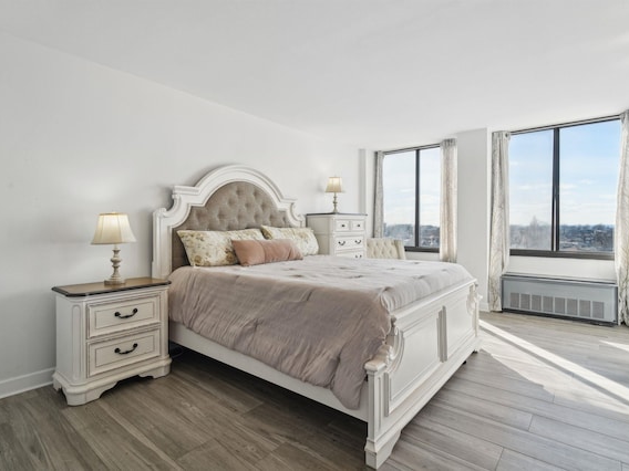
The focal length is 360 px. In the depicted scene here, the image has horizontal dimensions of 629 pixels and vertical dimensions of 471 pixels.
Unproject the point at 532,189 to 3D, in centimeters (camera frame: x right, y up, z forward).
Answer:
(290, 61, 483)

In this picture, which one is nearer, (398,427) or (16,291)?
(398,427)

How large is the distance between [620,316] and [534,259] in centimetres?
107

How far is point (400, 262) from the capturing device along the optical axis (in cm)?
322

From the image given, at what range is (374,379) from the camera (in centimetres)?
167

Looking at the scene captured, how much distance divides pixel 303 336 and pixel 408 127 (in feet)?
11.7

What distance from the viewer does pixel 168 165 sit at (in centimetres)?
326

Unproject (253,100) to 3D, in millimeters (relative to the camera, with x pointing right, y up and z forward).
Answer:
(-618, 1358, 3561)

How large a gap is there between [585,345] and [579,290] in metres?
1.06

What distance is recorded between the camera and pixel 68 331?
2320 mm

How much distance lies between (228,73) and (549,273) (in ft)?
14.9

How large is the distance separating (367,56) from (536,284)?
3.60 m

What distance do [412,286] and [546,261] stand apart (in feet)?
11.7

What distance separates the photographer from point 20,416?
2.09m

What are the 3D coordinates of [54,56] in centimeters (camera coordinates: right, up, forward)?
(-189, 130, 256)

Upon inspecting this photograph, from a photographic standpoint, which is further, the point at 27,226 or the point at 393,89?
the point at 393,89

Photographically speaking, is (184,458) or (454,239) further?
(454,239)

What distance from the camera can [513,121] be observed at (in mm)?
4403

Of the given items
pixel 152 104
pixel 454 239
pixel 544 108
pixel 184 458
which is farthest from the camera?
pixel 454 239

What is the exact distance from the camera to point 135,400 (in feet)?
7.55

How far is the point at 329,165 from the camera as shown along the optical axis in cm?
532

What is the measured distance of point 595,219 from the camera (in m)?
4.45

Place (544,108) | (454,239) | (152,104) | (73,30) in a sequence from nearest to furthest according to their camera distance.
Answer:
(73,30)
(152,104)
(544,108)
(454,239)
